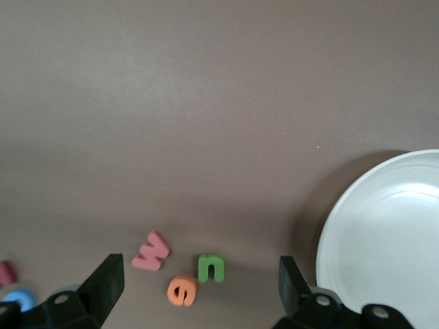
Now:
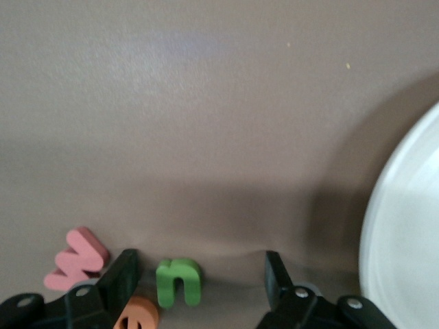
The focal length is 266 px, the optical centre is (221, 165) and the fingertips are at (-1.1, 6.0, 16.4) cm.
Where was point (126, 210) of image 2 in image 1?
[183, 222]
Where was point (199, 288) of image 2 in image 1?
[223, 271]
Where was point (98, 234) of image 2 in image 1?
[165, 236]
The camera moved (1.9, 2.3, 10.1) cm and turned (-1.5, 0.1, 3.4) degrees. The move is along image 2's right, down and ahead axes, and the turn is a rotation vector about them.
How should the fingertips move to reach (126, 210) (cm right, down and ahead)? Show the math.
In image 1: (183, 222)
Lens distortion: small
Without the rotation = (183, 222) rotated by (1.5, -0.1, -3.4) degrees = (186, 217)
Parallax in x = 186 - 126 = 60 px
Pixels from centre = 186 - 221 = -35 px
Depth = (focal length × move right - pixels from centre × move ahead) / parallax = (266 × 1.9 - (-35) × 10.1) / 60 = (505.4 - (-353.5)) / 60 = 858.9 / 60 = 14.3 cm
Right of the camera = (x - centre x) × depth / focal length = (126 - 221) × 14.3 / 266 = -5.1 cm
Down from the camera = (y - centre y) × depth / focal length = (210 - 165) × 14.3 / 266 = 2.4 cm
From the fingertips = (right, down, depth) - fingertips = (-5.1, 2.4, 14.3) - (-1.1, 6.0, 16.4) = (-4.0, -3.6, -2.1) cm
Between the fingers? no
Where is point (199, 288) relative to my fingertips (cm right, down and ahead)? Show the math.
In image 1: (223, 271)
Lens distortion: small
Without the rotation = (223, 271) rotated by (1.5, -0.1, -3.4) degrees = (229, 263)
Parallax in x = 229 - 199 = 30 px
Pixels from centre = 229 - 221 = 8 px
Depth = (focal length × move right - pixels from centre × move ahead) / parallax = (266 × 1.9 - 8 × 10.1) / 30 = (505.4 - 80.8) / 30 = 424.6 / 30 = 14.2 cm
Right of the camera = (x - centre x) × depth / focal length = (199 - 221) × 14.2 / 266 = -1.2 cm
Down from the camera = (y - centre y) × depth / focal length = (288 - 165) × 14.2 / 266 = 6.6 cm
From the fingertips = (right, down, depth) - fingertips = (-1.2, 6.6, 14.2) - (-1.1, 6.0, 16.4) = (-0.1, 0.6, -2.2) cm
Between the fingers? yes
